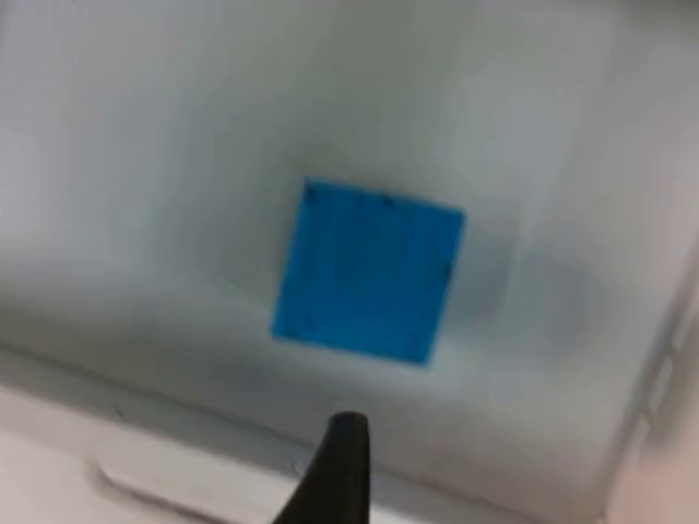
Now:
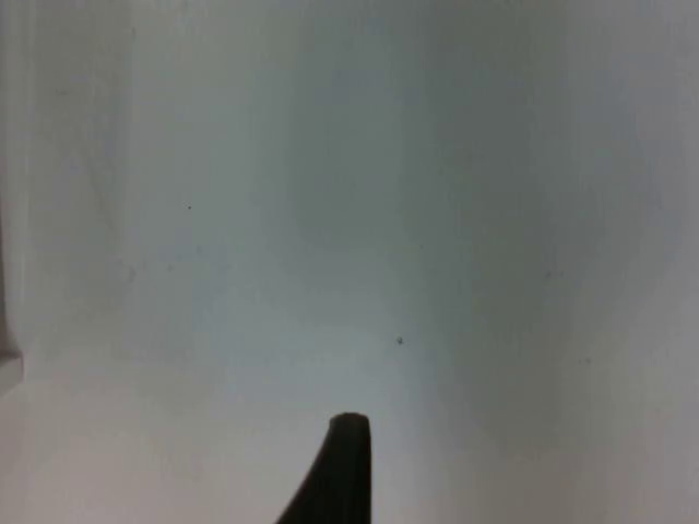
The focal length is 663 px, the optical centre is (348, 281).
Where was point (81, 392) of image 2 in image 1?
out of view
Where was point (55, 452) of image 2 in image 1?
out of view
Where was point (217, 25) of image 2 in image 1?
out of view
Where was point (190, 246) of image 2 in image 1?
out of view
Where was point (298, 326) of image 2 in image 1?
out of view
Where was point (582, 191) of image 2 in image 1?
out of view
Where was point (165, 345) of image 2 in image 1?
out of view
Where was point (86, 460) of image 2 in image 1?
out of view
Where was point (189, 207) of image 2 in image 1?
out of view
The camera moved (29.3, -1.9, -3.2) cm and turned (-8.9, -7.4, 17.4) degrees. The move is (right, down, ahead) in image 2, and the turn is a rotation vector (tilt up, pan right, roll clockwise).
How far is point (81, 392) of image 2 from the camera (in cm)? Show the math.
Match in image 1: out of view, so can't triangulate
Depth by eye ≈ 28.0 cm
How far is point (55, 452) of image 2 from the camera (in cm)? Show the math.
Match in image 1: out of view, so can't triangulate
Depth by eye ≈ 28.4 cm
